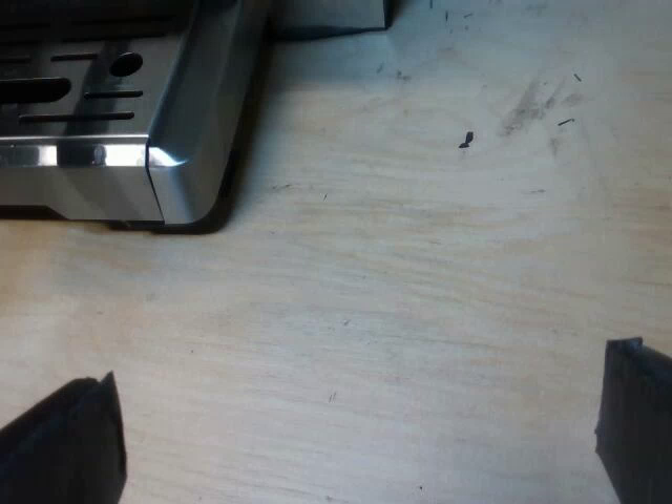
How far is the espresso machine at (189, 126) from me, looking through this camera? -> about 32.7 cm
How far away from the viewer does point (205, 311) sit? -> about 33.0 cm
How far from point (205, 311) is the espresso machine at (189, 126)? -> about 9.5 cm
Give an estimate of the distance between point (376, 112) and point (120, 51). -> about 14.9 cm
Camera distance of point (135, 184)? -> about 32.4 cm
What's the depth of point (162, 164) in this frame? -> about 31.5 cm
